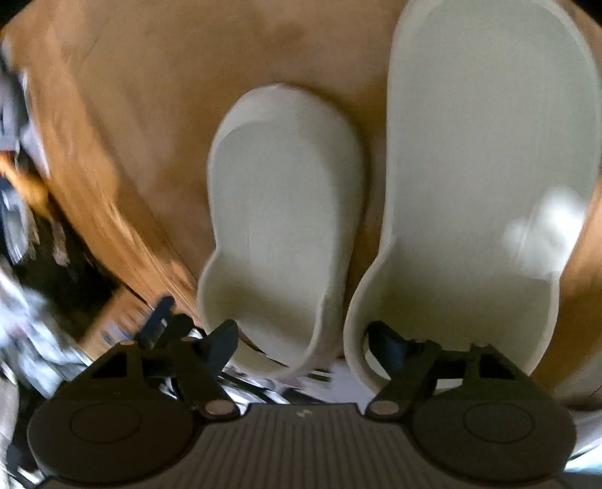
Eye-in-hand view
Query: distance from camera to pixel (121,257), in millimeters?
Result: I'd say 449 mm.
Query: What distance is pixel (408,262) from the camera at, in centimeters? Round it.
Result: I'd estimate 12 cm.
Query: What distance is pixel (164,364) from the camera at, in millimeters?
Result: The depth is 78 mm.
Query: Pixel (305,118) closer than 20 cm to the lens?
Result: Yes
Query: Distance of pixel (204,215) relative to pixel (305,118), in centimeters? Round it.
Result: The distance is about 14 cm.
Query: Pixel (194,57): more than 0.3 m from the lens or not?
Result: No
